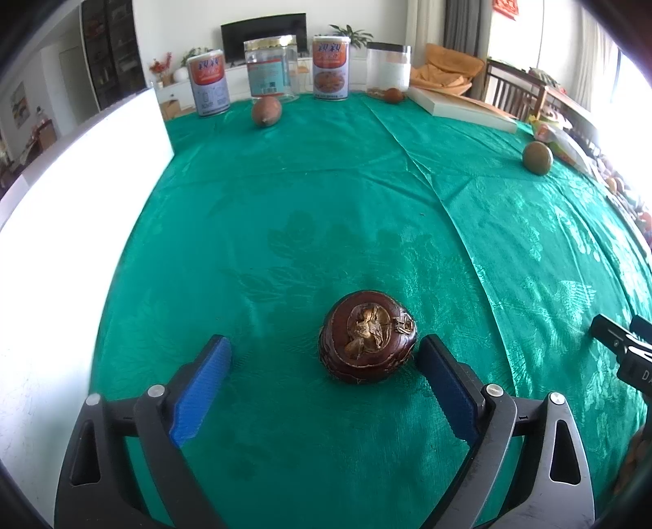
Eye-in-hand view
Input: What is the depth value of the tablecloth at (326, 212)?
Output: 7.0 in.
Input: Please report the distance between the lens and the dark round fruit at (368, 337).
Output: 3.7 in.
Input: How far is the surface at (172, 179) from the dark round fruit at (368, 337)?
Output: 9.8 in.
